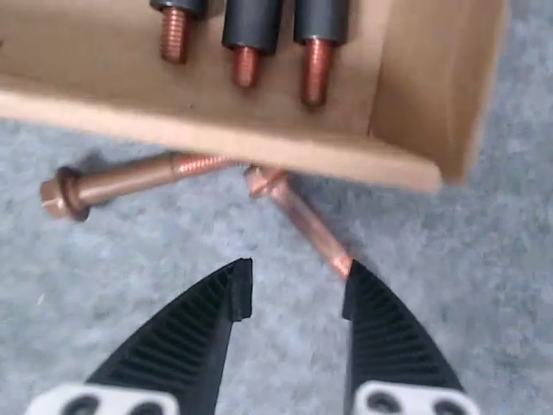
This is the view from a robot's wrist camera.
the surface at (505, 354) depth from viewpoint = 17 centimeters
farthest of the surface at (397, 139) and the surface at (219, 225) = the surface at (219, 225)
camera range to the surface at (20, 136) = 14 centimeters
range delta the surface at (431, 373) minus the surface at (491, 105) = -6 centimeters
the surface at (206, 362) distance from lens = 9 centimeters
